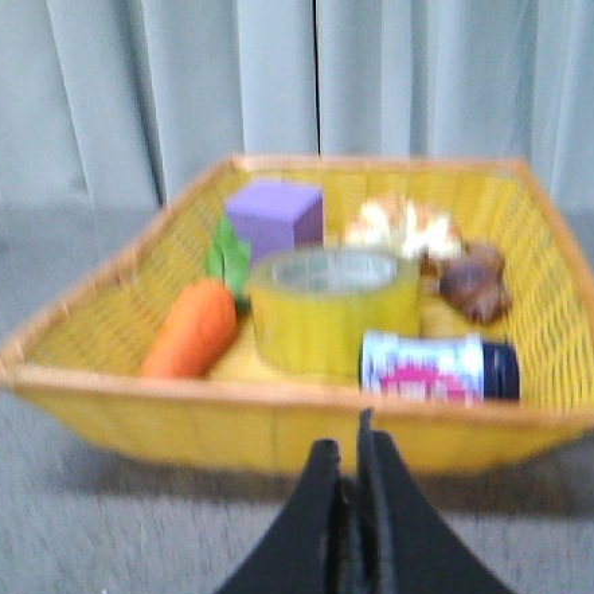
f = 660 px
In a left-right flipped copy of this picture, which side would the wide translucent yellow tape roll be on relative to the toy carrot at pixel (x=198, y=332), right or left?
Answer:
Left
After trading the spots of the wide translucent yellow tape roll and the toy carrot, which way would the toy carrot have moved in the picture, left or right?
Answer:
Right
